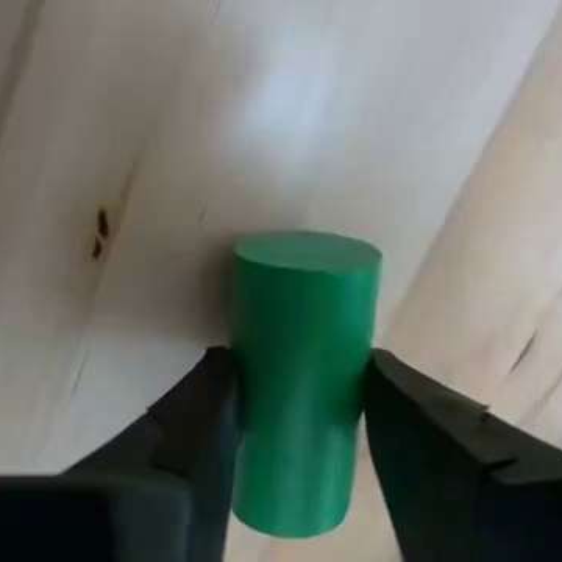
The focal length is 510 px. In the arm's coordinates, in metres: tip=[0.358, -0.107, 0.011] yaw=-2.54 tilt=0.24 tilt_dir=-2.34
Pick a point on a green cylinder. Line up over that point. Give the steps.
Green cylinder: at (305, 272)
Going straight down, the gripper lands at: (305, 371)
Gap right in the image ≈ -0.006 m
Gap up in the image ≈ 0.026 m
Image right, in the arm's axes = (cos(yaw), sin(yaw)) = (cos(-2.54), sin(-2.54)) = (-0.824, -0.566)
Image up, in the arm's axes = (-sin(yaw), cos(yaw)) = (0.566, -0.824)
Move = gap right × image right + gap up × image up = -0.006 × (-0.824, -0.566) + 0.026 × (0.566, -0.824) = (0.020, -0.018) m
Goal = tip + move = (0.358, -0.107) + (0.020, -0.018) = (0.378, -0.125) m
Length of the move = √(0.020² + (-0.018)²) = 0.027 m
Lined up already (within 0.02 m)? 0.027 ≥ 0.02, so no
